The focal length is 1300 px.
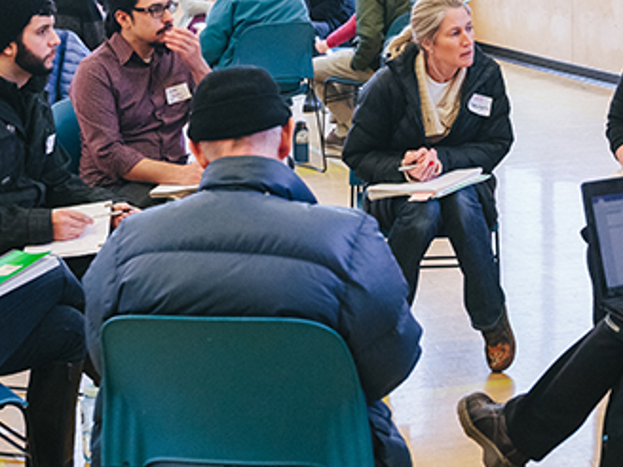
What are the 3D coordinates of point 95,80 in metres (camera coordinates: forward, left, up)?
(4.35, 0.70, 0.50)

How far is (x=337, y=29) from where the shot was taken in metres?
8.67

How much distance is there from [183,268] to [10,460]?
5.85 ft

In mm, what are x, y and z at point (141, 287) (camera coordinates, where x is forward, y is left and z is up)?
(2309, 294, -94)

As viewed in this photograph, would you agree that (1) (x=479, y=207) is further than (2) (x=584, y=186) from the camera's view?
Yes

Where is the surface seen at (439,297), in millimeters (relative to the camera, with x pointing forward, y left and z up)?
(5197, -516, -256)

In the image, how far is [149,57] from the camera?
4.42 metres

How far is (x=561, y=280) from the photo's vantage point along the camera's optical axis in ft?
17.3

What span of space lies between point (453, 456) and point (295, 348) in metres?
1.57

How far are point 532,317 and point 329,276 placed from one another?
269 cm

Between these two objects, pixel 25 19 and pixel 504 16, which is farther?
pixel 504 16

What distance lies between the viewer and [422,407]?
404cm

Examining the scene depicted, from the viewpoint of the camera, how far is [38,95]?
3.64 m

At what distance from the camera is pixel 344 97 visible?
7838 mm

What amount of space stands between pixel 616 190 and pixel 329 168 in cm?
476

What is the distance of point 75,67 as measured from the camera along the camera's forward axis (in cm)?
527

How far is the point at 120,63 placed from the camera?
4.39 metres

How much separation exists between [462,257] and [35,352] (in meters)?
1.58

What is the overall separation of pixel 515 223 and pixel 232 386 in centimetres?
410

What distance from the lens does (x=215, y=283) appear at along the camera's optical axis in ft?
7.43

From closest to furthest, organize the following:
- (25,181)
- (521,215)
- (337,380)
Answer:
(337,380) < (25,181) < (521,215)

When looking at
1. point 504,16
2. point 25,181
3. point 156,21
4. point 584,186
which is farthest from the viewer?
point 504,16

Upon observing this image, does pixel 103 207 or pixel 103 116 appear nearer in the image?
pixel 103 207
